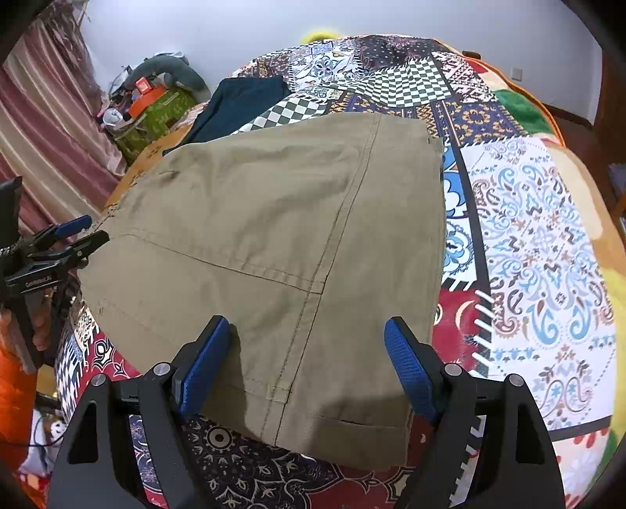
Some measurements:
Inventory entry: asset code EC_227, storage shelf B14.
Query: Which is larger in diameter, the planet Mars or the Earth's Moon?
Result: Mars is larger in diameter than the Earth's Moon.
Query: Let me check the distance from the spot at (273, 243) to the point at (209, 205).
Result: 7.0 centimeters
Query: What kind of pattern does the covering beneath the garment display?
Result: It displays a colourful patchwork of ornate, tile-like designs and checks.
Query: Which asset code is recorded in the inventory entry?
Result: The asset code is EC_227.
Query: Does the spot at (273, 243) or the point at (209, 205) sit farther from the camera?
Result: The point at (209, 205)
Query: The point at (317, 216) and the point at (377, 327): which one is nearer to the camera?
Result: The point at (377, 327)
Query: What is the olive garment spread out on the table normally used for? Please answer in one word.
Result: Wearing
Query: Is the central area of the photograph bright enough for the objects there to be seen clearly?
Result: Yes, the central area is well lit and its objects are clearly visible.
